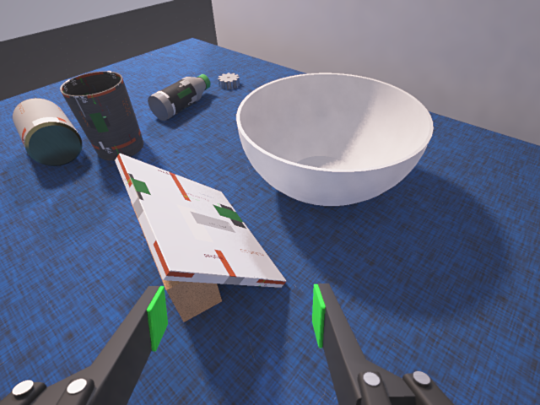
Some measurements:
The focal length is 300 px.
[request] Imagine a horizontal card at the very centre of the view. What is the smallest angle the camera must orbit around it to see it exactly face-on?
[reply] Approx. 45 degrees.
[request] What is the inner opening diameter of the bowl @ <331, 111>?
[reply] Approx. 22.4 centimetres.
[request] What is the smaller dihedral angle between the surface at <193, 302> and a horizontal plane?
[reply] Approx. 90 degrees.
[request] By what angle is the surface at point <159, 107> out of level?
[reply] Approx. 90 degrees.
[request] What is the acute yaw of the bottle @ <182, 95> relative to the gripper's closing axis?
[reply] Approx. 57 degrees.
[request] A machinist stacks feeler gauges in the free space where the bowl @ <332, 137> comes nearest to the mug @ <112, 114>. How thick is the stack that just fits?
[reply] Approx. 19.1 centimetres.
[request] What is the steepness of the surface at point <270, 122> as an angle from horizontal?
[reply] Approx. 62 degrees.
